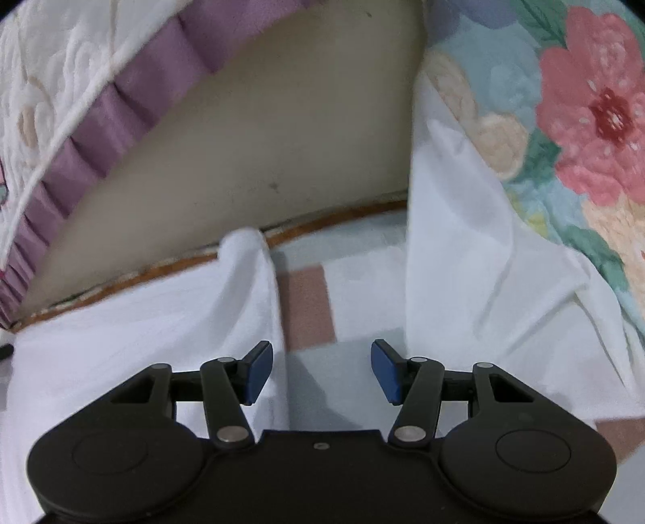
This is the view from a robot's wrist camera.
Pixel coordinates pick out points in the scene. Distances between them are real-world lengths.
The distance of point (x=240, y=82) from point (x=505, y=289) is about 20.7 cm.
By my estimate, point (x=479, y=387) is 7.5 cm from the camera.
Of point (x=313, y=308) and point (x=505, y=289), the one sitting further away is point (x=313, y=308).
